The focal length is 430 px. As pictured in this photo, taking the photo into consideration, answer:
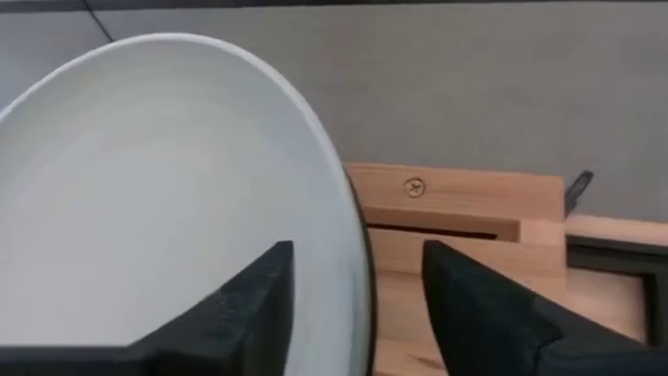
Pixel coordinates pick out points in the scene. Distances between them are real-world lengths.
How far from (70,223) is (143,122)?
0.054 meters

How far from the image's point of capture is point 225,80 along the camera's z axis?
15.2 centimetres

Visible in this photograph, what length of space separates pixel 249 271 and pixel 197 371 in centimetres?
4.2

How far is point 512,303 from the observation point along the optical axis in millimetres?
72

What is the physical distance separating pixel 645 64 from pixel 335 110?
91.2 cm

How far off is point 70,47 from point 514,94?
180.5 cm

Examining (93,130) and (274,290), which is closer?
(274,290)

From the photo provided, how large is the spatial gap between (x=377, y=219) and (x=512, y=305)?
0.371ft

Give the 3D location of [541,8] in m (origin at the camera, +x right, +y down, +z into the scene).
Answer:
(0.672, -0.581, 1.381)

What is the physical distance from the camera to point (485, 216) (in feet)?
0.560

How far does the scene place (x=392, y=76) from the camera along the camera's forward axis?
139.8cm

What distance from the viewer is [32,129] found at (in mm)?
176

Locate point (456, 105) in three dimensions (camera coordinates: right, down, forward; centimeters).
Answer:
(37.4, -25.2, 130.8)

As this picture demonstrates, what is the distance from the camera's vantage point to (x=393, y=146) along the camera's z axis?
4.254 feet

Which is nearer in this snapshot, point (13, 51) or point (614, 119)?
point (614, 119)

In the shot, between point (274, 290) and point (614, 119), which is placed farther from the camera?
point (614, 119)

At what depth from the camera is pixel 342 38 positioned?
4.926ft

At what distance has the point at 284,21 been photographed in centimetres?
158.8

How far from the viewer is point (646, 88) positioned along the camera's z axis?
47.67 inches

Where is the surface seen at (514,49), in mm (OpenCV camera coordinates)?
(566, -437, 1343)

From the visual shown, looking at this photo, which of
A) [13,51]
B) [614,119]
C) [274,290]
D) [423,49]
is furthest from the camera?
[13,51]

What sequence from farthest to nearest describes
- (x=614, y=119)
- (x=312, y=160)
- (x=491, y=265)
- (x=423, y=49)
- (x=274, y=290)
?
1. (x=423, y=49)
2. (x=614, y=119)
3. (x=491, y=265)
4. (x=312, y=160)
5. (x=274, y=290)

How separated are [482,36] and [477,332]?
1.481 metres
